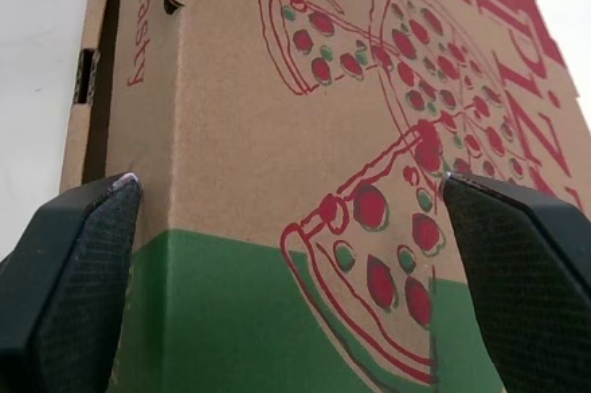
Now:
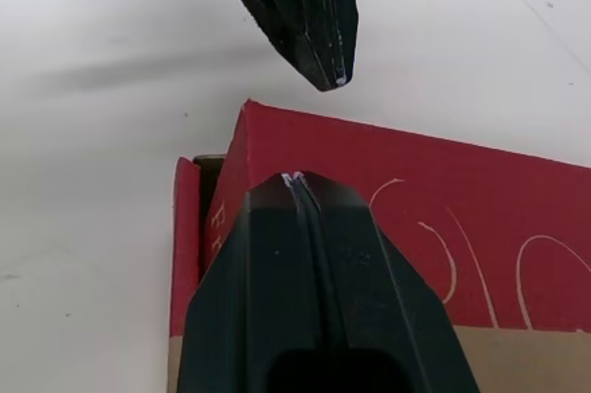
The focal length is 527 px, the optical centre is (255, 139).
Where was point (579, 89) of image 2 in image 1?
hidden
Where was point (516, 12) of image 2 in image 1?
out of view
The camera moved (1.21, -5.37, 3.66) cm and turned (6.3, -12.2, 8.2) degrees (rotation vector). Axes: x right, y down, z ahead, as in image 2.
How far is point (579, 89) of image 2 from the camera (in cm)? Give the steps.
In image 1: hidden, so can't triangulate
Depth ≈ 30.9 cm
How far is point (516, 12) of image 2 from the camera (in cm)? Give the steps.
In image 1: out of view, so can't triangulate
Depth ≈ 33.9 cm
